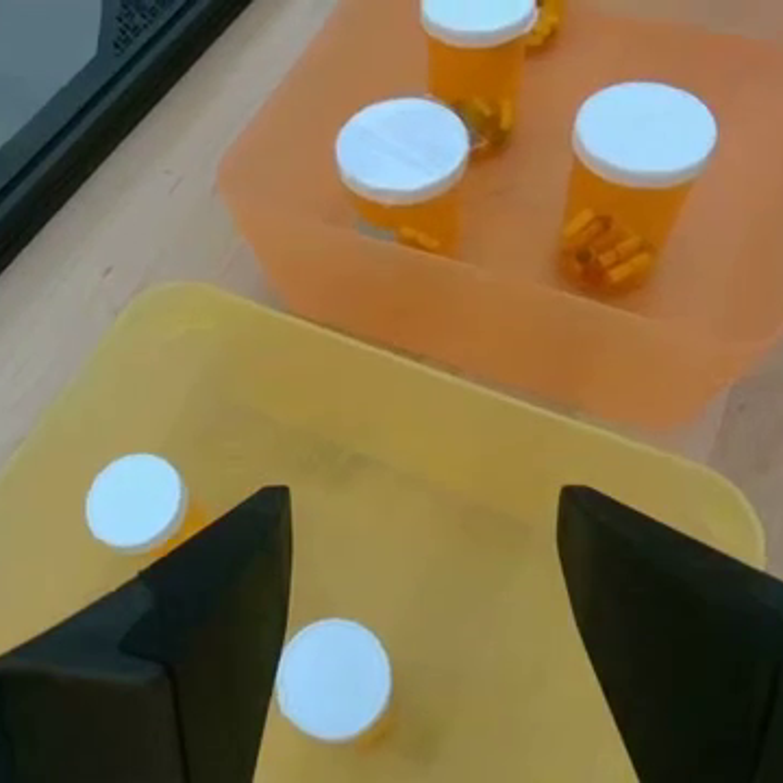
Say the small amber medicine bottle seen at <647, 127> is blown rightward. Does it drift toward the middle or the edge of the image? -> the edge
If the robot kept only the left half of the image, would the small amber medicine bottle seen at <647, 127> still be visible? -> no
